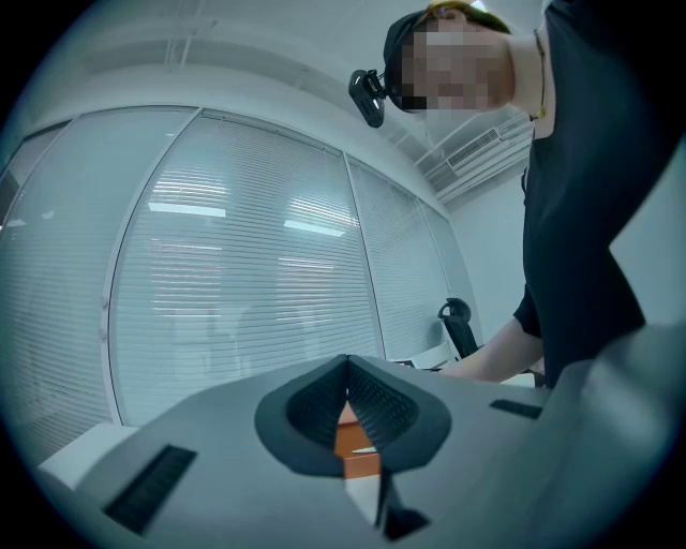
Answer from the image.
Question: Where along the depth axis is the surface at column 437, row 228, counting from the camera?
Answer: 2.48 m

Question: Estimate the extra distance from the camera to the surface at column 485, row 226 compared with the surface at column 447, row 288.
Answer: 0.68 m

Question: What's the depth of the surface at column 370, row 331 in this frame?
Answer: 0.98 m

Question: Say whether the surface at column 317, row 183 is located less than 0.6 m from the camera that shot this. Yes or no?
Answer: no

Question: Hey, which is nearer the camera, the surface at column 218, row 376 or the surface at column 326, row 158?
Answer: the surface at column 218, row 376

